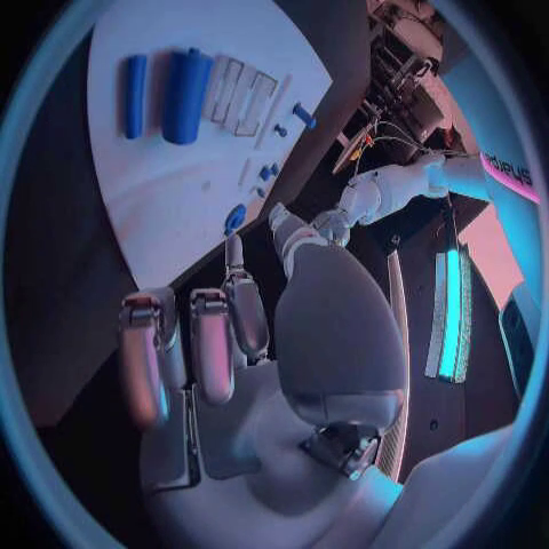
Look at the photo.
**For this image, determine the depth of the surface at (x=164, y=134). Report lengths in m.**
0.090 m.

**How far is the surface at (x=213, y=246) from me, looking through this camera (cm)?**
38.2 cm.

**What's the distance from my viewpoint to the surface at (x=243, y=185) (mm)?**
288 mm.

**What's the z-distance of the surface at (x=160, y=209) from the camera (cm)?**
15.7 cm.

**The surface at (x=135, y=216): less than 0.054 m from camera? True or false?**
False.

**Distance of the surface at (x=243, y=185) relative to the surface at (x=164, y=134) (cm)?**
20.7 cm.

